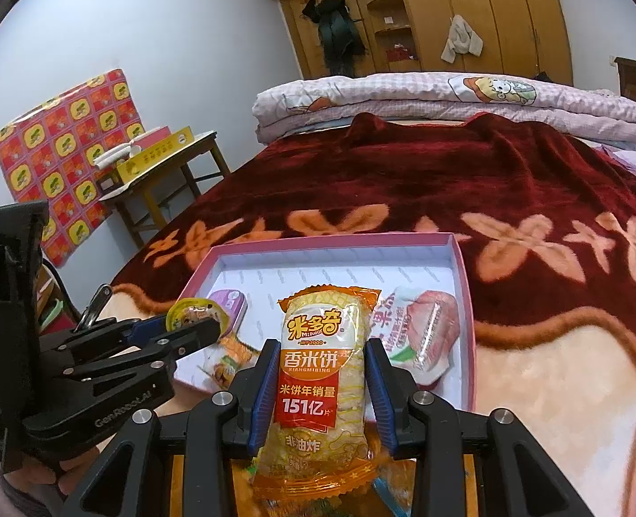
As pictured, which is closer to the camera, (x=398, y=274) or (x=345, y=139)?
(x=398, y=274)

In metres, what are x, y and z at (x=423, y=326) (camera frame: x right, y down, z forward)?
(0.070, 0.044, 0.168)

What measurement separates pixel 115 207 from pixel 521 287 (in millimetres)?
1629

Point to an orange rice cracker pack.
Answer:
(324, 378)

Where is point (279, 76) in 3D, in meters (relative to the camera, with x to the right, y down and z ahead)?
(-0.430, -1.990, 2.510)

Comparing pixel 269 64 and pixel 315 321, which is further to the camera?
pixel 269 64

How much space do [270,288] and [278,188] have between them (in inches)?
11.95

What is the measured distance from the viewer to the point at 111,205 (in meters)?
1.130

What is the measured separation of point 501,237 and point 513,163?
0.842 ft

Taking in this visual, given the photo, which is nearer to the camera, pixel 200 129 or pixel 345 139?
pixel 345 139

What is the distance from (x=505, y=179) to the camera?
0.372 metres

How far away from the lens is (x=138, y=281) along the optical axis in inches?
16.02

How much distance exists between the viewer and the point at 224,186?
68.4 cm

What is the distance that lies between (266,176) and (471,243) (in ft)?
1.628

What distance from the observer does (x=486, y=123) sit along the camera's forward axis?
57.6 cm

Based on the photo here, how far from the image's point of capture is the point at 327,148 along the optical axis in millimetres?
615

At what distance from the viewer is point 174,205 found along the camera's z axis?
1.537 metres

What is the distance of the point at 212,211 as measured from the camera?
51.7 centimetres
